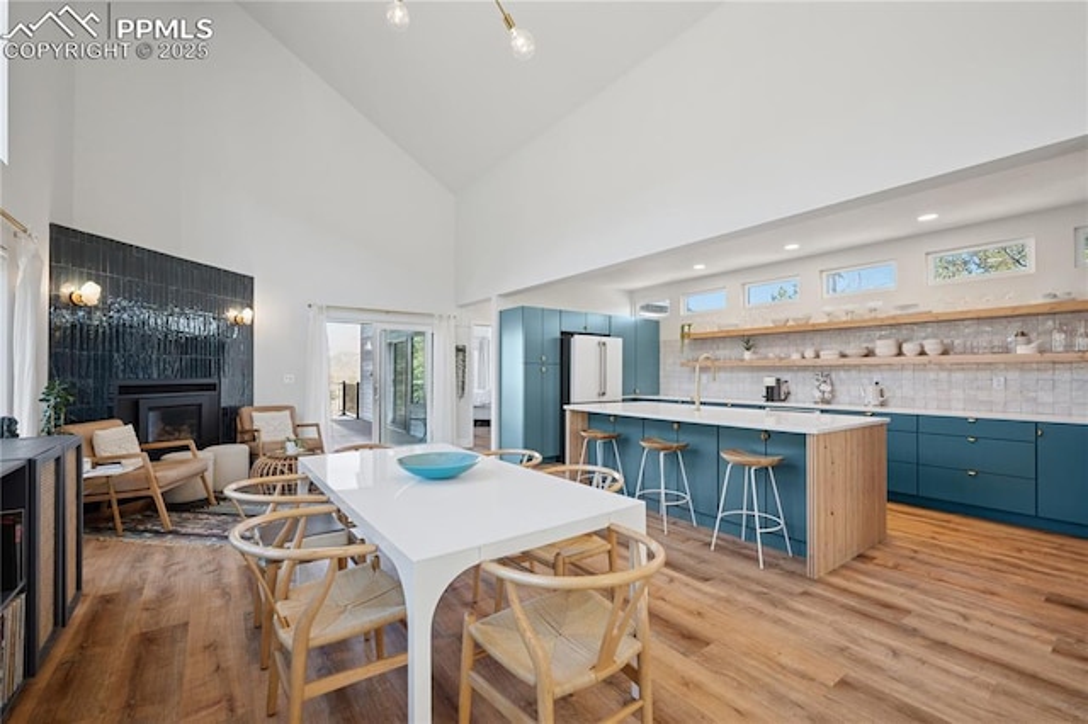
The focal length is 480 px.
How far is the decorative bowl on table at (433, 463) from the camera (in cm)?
209.0
